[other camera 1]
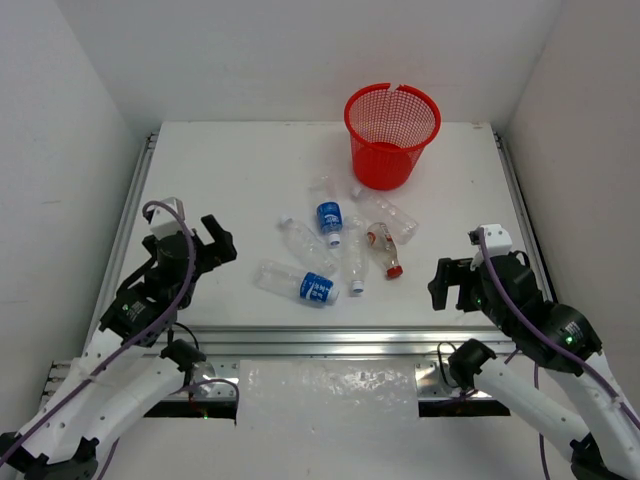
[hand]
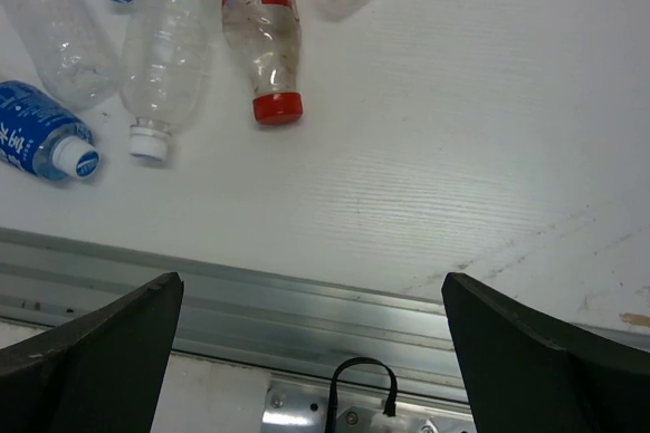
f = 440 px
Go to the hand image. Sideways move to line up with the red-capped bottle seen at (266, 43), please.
left 35 millimeters
